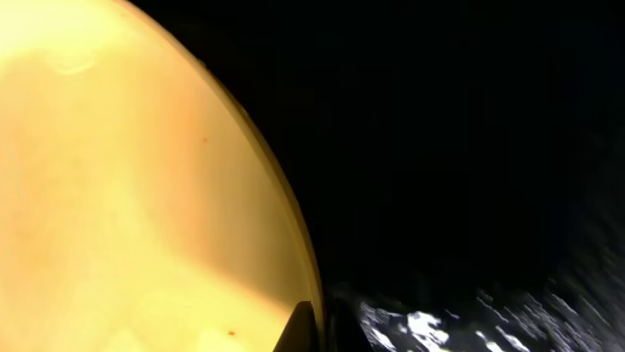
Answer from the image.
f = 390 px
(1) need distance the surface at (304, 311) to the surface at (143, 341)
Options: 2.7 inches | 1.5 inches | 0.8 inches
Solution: 2.7 inches
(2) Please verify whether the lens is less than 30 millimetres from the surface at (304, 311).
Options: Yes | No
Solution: No
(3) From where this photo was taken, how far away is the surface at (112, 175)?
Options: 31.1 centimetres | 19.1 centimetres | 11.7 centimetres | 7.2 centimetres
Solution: 11.7 centimetres
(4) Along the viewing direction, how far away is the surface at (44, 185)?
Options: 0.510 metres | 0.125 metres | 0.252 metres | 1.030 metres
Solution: 0.125 metres
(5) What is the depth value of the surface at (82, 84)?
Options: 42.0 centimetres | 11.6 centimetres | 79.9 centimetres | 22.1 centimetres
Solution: 11.6 centimetres
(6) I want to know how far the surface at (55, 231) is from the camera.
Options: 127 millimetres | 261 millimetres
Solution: 127 millimetres
